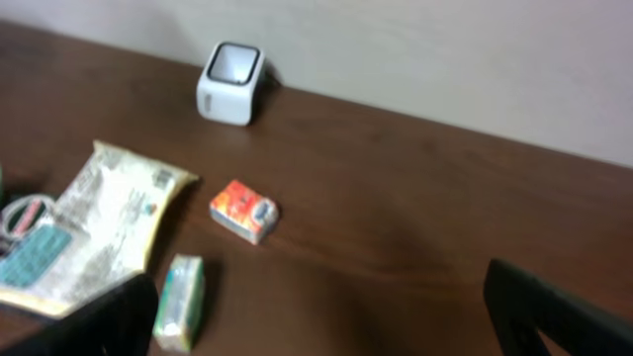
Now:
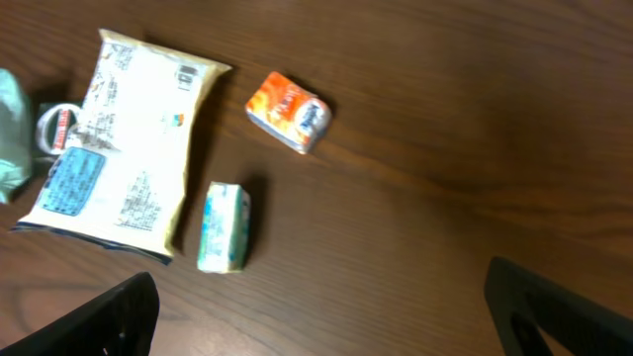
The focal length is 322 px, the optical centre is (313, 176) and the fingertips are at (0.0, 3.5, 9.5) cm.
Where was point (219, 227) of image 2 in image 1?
[178, 294]
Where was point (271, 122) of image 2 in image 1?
[230, 215]
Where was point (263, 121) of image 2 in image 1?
[224, 215]
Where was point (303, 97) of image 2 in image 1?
[257, 197]
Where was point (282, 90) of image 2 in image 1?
[241, 192]
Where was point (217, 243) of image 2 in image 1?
[175, 307]
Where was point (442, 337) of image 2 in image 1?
out of view
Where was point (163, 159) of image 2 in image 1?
[129, 241]
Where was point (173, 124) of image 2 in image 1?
[145, 213]
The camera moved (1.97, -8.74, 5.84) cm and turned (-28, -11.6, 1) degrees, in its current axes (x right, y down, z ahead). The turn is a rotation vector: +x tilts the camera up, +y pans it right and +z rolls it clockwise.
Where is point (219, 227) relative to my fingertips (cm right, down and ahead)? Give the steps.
Match in image 1: (178, 294)
Lens distortion: small
Without the rotation = (178, 294) rotated by (28, 11.6, -1) degrees = (256, 131)
Parallax in y = 131 − 227 = -96 px
Pixels from centre = 131 − 176 = -45 px
Depth = (focal length × move down − pixels from centre × move ahead) ÷ parallax = (322 × (-8.74) − (-45) × 5.84) ÷ (-96) = (-2814.28 − (-262.8)) ÷ (-96) = -2551.48 ÷ (-96) = 26.6 cm
Right of the camera = (x − centre x) × depth ÷ focal length = (219 − 313) × 26.6 ÷ 322 = -7.8 cm
Down from the camera = (y − centre y) × depth ÷ focal length = (227 − 176) × 26.6 ÷ 322 = 4.2 cm
From the fingertips = (right, down, depth) − fingertips = (-7.8, 4.2, 26.6) − (0.0, 3.5, 9.5) = (-7.8, 0.7, 17.1) cm
Between the fingers? no
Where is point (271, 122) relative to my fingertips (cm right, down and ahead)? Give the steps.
Match in image 1: (230, 215)
Lens distortion: small
Without the rotation = (230, 215) rotated by (28, 11.6, -1) degrees = (295, 54)
Parallax in y = 54 − 122 = -68 px
Pixels from centre = 54 − 176 = -122 px
Depth = (focal length × move down − pixels from centre × move ahead) ÷ parallax = (322 × (-8.74) − (-122) × 5.84) ÷ (-68) = (-2814.28 − (-712.48)) ÷ (-68) = -2101.8 ÷ (-68) = 30.9 cm
Right of the camera = (x − centre x) × depth ÷ focal length = (271 − 313) × 30.9 ÷ 322 = -4.0 cm
Down from the camera = (y − centre y) × depth ÷ focal length = (122 − 176) × 30.9 ÷ 322 = -5.2 cm
From the fingertips = (right, down, depth) − fingertips = (-4.0, -5.2, 30.9) − (0.0, 3.5, 9.5) = (-4.0, -8.7, 21.4) cm
Between the fingers? no
